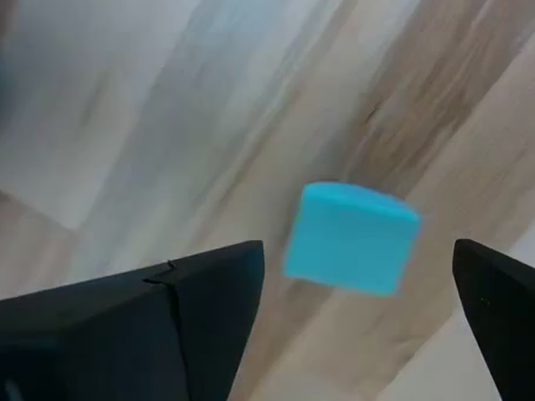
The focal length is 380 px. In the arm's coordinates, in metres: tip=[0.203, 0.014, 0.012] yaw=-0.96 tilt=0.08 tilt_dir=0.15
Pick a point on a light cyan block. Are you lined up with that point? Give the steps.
Light cyan block: at (352, 238)
Going straight down, the gripper lands at: (356, 248)
Gap right in the image ≈ -0.001 m
Gap up in the image ≈ 0.003 m
Image right, in the arm's axes = (cos(yaw), sin(yaw)) = (cos(-0.96), sin(-0.96)) = (0.574, -0.819)
Image up, in the arm's axes = (-sin(yaw), cos(yaw)) = (0.819, 0.574)
Move = gap right · image right + gap up · image up = -0.001 · (0.574, -0.819) + 0.003 · (0.819, 0.574) = (0.002, 0.003) m
Target = tip + move = (0.203, 0.014) + (0.002, 0.003) = (0.205, 0.017) m
Length of the move = √(0.002² + 0.003²) = 0.004 m
Lined up (within 0.02 m)? 0.004 < 0.02, so yes
